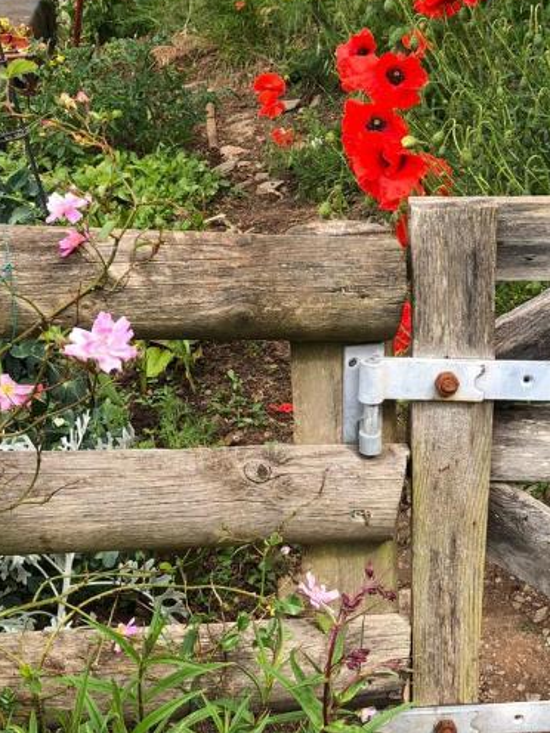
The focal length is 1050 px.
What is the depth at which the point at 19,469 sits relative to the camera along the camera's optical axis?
1.80m

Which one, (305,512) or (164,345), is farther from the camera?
(164,345)

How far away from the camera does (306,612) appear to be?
2.04 metres

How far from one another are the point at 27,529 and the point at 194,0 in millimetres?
6707

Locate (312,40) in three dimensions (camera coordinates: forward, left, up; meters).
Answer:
(6.29, -0.23, 2.00)

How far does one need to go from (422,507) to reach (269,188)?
345 cm

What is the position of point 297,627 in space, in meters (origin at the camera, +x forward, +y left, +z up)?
(2.01, -0.04, -0.49)

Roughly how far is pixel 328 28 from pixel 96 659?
183 inches

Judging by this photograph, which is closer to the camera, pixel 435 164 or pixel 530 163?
pixel 435 164

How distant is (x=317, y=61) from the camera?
18.9 ft

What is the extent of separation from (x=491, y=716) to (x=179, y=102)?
4.54m

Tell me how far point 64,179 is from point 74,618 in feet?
8.28

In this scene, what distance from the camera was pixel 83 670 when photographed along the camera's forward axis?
6.46 feet

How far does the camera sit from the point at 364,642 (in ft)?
6.50

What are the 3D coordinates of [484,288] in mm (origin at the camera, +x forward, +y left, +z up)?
(1693, -342, 127)

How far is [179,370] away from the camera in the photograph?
3730 millimetres

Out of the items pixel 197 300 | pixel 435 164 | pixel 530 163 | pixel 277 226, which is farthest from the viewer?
pixel 277 226

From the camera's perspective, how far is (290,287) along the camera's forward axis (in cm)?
167

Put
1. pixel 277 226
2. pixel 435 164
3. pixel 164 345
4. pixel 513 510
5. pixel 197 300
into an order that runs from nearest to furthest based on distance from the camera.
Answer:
pixel 197 300 < pixel 513 510 < pixel 435 164 < pixel 164 345 < pixel 277 226

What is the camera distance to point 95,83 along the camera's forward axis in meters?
5.86

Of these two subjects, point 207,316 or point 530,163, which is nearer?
point 207,316

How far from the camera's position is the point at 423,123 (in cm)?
362

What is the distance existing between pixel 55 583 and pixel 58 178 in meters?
2.43
